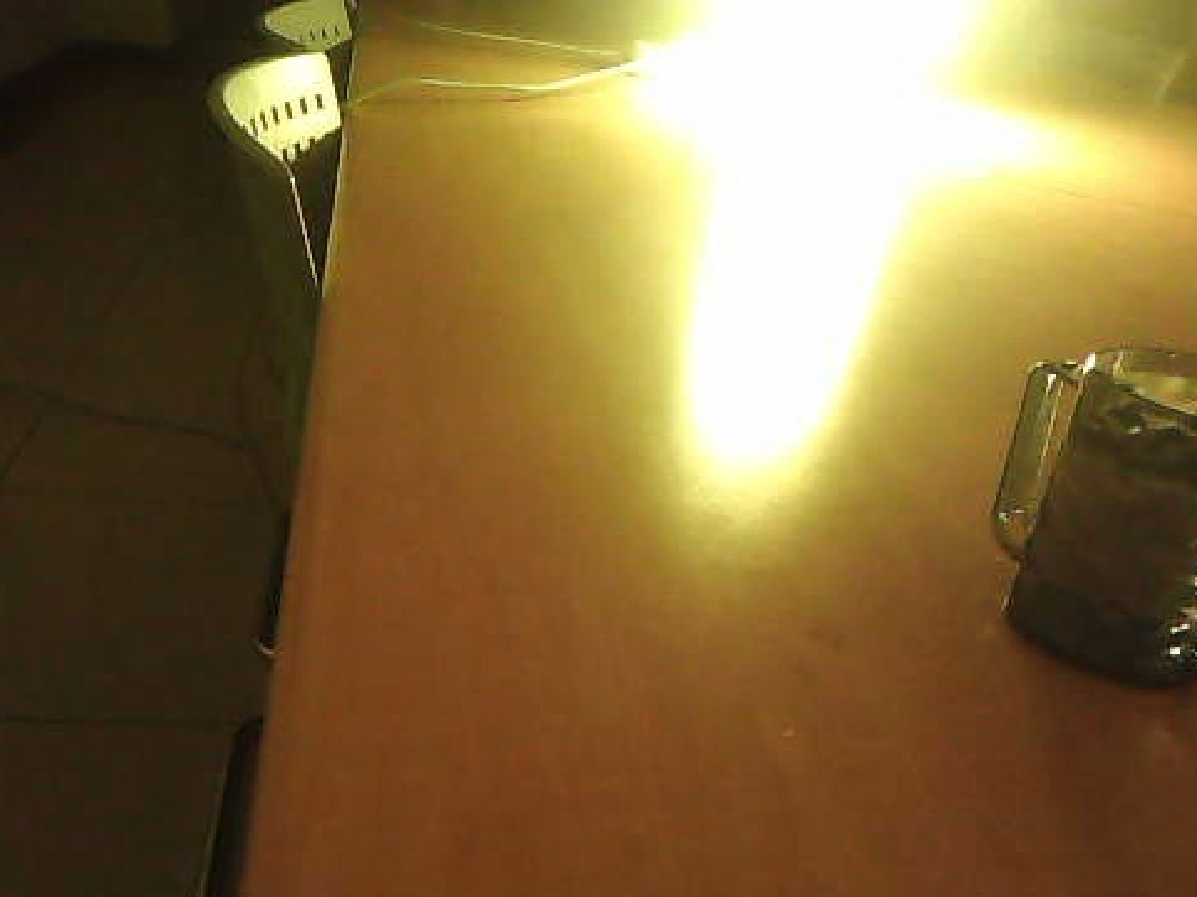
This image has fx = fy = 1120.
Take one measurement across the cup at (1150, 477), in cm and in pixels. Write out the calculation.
Physical size ≈ 12.4 cm
Endpoints: (1099, 670), (1184, 351)
Apparent size = sqrt((1184 - 1099)^2 + (670 - 351)^2) = 330 px
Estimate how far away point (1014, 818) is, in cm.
32.6
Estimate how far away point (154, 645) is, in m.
1.659
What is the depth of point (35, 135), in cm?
412.5
